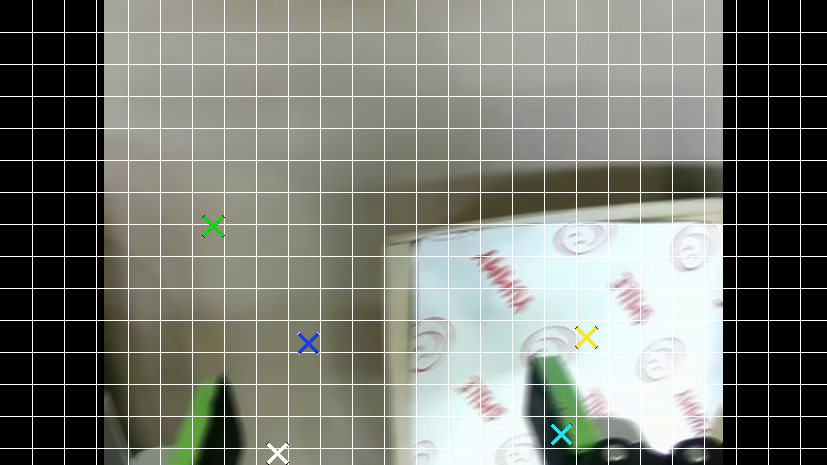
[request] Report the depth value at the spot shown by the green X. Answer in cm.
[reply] about 15.9 cm
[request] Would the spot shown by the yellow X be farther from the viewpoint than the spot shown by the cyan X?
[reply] yes
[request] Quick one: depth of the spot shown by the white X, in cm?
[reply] about 18.2 cm
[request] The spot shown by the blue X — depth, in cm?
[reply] about 17.0 cm
